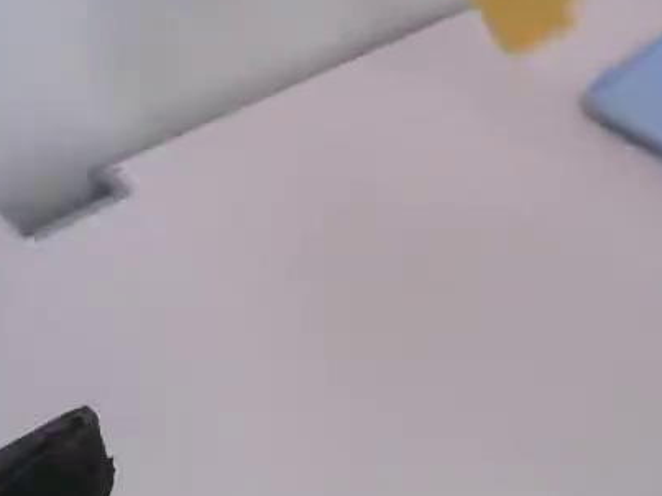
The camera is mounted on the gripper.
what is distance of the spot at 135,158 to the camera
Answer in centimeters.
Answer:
Around 44.4 centimeters
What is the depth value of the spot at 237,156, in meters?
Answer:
Around 0.449 meters
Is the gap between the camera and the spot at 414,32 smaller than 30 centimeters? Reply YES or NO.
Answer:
NO
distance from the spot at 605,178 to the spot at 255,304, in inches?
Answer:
Around 10.9 inches
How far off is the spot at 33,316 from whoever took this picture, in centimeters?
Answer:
Around 35.4 centimeters
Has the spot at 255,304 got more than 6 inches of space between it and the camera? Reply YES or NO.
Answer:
YES
